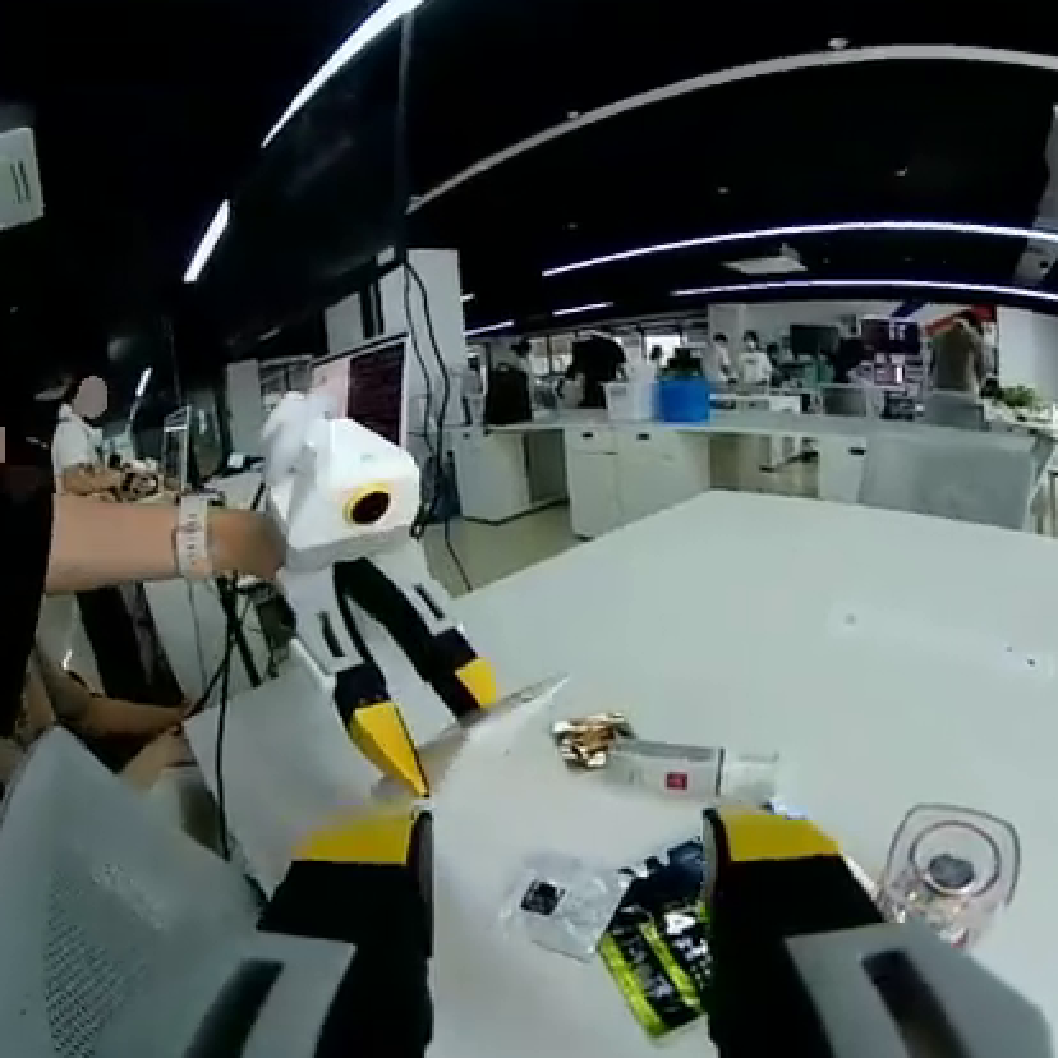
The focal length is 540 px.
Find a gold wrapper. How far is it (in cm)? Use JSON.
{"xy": [586, 739], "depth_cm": 42.5}
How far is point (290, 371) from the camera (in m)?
4.602
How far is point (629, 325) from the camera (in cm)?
524.0
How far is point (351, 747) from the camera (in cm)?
43.1
